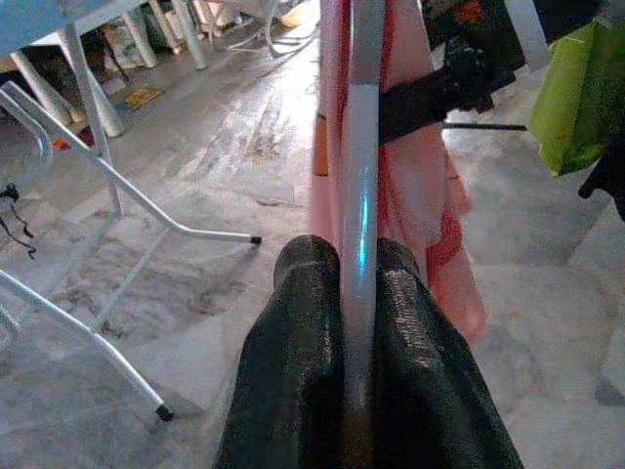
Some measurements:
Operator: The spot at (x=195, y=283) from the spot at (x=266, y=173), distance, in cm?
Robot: ~46.4 centimetres
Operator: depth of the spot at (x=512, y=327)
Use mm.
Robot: Its depth is about 828 millimetres.
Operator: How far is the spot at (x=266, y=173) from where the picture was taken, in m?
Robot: I'd estimate 1.331 metres.
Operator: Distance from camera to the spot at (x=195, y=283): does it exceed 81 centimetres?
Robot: Yes.
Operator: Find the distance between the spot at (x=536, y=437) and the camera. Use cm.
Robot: It's roughly 68.0 centimetres from the lens.
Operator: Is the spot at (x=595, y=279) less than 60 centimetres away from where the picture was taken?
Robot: No.
